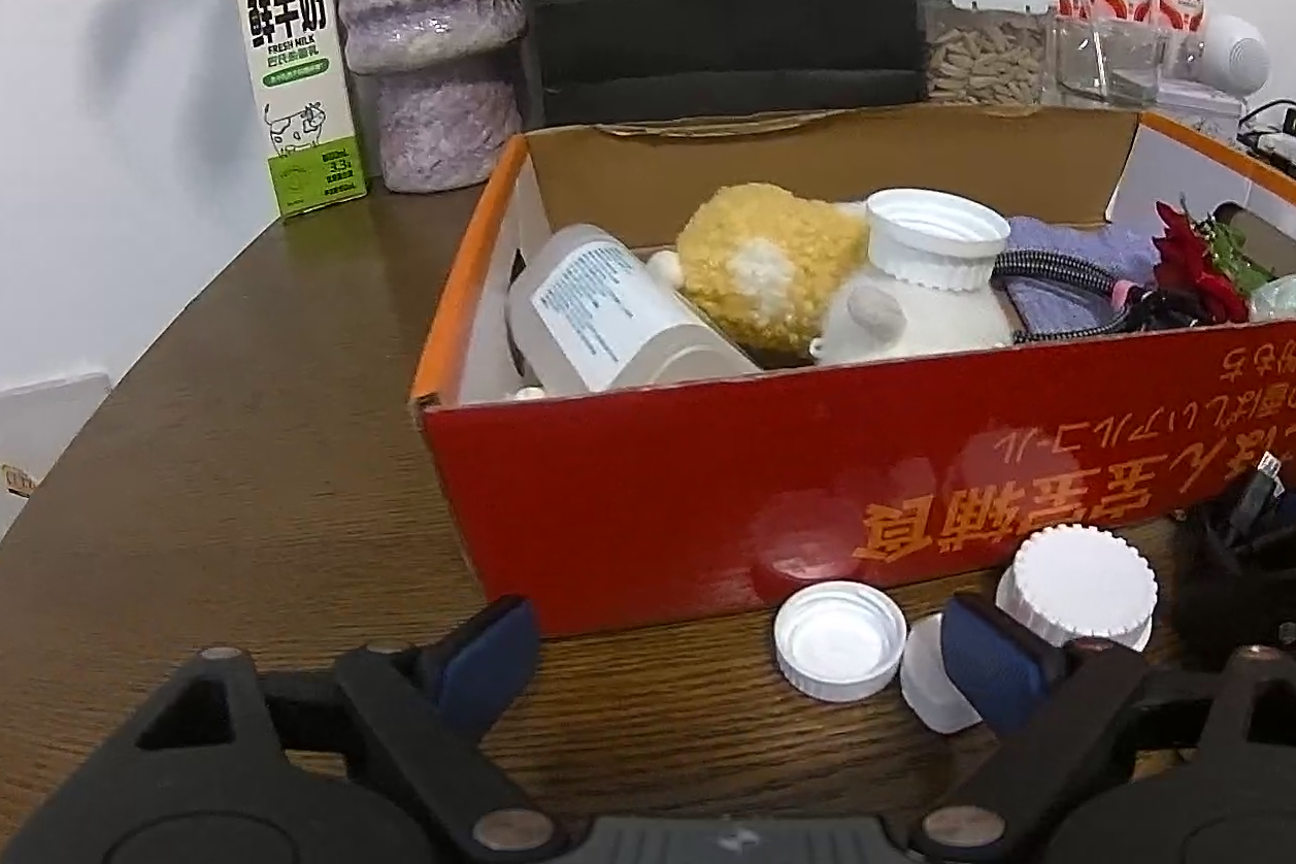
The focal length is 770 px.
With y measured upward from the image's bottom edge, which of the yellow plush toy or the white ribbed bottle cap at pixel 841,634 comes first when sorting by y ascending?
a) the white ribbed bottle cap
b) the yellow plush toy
a)
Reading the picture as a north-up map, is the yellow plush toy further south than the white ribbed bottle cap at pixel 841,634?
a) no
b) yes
a)
